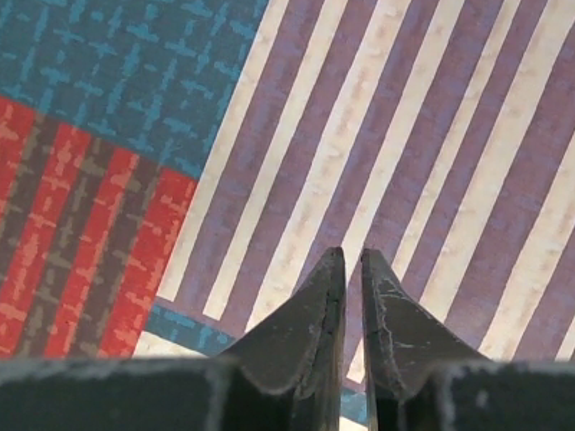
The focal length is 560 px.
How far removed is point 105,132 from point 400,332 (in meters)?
0.153

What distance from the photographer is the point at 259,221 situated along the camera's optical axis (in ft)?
0.658

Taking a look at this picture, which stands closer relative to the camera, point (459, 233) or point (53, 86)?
point (459, 233)

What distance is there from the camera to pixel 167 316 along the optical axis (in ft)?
0.690

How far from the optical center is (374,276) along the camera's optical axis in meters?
0.121

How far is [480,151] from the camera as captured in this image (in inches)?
7.20

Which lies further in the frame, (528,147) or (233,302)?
(233,302)

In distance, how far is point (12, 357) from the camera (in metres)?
0.223

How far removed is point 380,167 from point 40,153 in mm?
123

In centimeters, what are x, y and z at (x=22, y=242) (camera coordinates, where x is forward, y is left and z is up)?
(21.9, 9.7, -1.0)

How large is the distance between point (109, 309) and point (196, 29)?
106mm

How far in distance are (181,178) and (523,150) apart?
11.9cm

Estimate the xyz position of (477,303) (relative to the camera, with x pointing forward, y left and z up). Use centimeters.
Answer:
(18.7, -6.5, -3.0)

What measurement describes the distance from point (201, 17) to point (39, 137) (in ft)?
0.242

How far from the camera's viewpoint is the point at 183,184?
0.672 ft

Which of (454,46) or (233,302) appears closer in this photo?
(454,46)

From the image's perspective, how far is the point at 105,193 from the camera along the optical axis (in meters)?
0.211

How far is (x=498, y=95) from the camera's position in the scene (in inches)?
7.08

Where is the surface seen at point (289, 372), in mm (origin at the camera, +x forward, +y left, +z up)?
(74, 0, -20)

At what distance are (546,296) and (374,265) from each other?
0.087 meters

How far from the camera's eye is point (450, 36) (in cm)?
18.1
